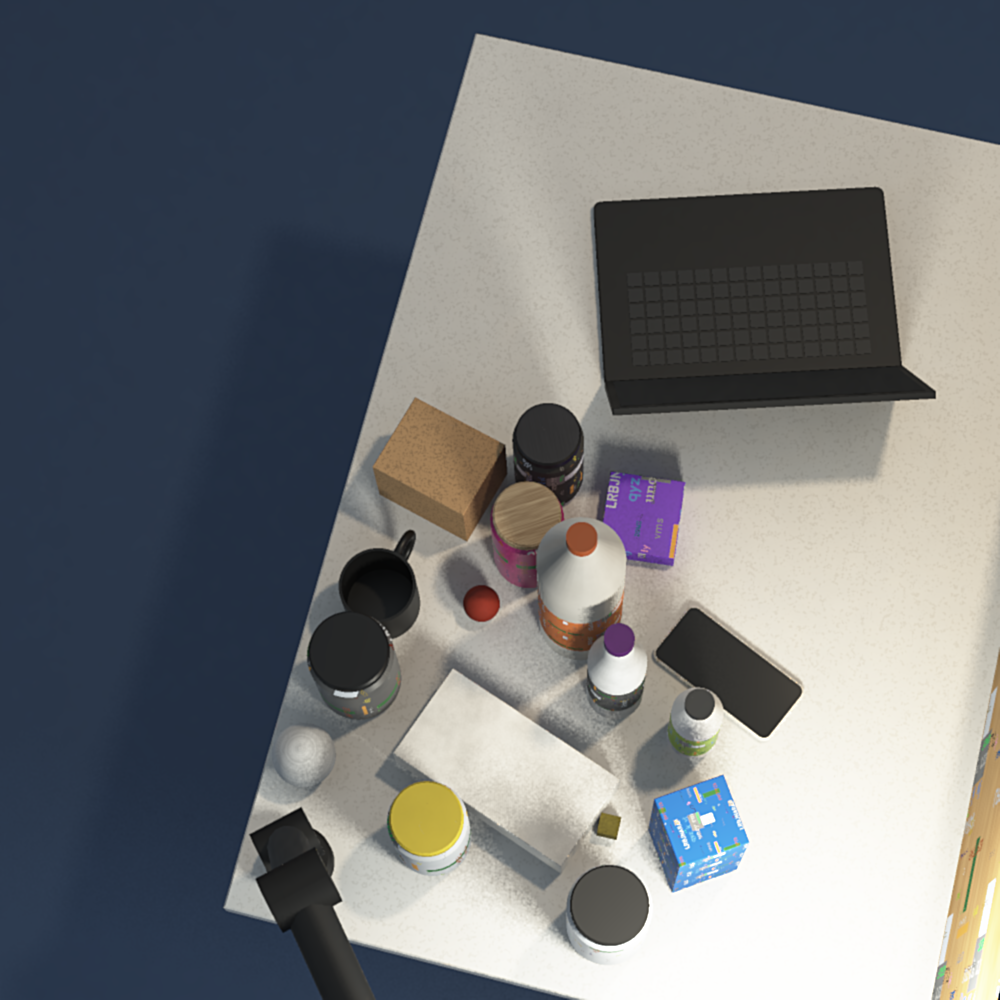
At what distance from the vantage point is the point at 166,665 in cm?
327.9

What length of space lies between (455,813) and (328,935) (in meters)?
0.345

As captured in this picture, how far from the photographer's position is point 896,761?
240.1 centimetres

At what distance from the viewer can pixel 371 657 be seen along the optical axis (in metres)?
2.315

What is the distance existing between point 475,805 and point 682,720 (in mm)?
234

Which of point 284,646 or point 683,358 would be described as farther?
point 284,646

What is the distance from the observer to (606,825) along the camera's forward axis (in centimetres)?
236.8

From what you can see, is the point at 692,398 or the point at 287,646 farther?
the point at 287,646

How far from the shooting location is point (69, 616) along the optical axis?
130.11 inches

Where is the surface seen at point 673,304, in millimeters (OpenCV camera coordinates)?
(193, -218, 2551)

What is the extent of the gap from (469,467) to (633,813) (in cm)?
40.1

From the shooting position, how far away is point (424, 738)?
93.48 inches

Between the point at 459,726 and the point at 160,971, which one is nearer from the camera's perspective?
the point at 459,726

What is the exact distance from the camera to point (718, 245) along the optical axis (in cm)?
257.3

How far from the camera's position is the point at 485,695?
2.386 metres

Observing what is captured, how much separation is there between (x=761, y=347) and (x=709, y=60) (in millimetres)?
1138

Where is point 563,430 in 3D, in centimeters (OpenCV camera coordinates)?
(6.6, -7.2, 236.8)
